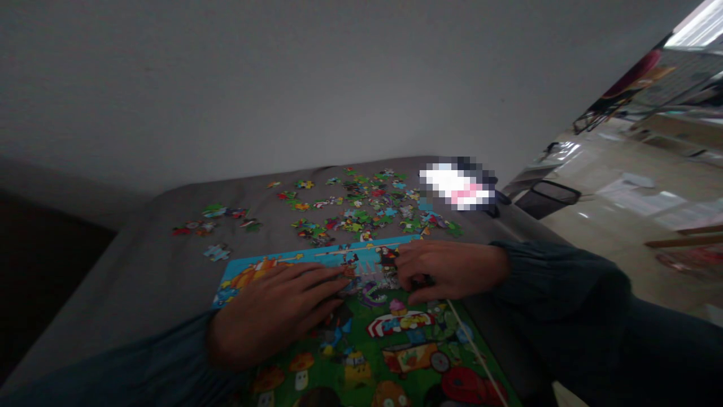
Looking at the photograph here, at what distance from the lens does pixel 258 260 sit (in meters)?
0.268

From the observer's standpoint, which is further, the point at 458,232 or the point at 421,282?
the point at 458,232

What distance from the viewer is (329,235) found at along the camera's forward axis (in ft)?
1.003

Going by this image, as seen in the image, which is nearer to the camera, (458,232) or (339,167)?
(458,232)

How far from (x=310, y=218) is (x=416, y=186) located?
24.4 centimetres

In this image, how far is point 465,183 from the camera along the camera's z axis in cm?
47.5

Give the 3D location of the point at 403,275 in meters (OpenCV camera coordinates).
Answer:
(0.044, 0.115, 0.218)

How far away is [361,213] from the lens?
0.342m

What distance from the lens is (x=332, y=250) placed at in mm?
285

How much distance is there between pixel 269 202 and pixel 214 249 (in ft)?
0.430

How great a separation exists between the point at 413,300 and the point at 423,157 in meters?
0.442

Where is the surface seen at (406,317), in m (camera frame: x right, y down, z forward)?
(0.047, 0.177, 0.214)

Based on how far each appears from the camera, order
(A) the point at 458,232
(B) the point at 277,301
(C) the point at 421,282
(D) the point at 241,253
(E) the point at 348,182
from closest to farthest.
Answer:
(B) the point at 277,301 → (C) the point at 421,282 → (D) the point at 241,253 → (A) the point at 458,232 → (E) the point at 348,182

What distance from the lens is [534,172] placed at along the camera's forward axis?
3.715 ft

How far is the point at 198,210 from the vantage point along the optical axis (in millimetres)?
333

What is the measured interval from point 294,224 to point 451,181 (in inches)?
16.29

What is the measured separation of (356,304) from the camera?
224 mm

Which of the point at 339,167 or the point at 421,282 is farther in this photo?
the point at 339,167

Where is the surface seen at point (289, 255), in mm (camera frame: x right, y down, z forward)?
(-117, 104, 275)

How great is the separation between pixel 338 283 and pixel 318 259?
7.1 centimetres

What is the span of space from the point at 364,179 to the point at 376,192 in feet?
0.200

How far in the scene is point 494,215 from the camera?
347mm

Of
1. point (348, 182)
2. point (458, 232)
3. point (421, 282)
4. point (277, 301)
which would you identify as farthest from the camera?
point (348, 182)
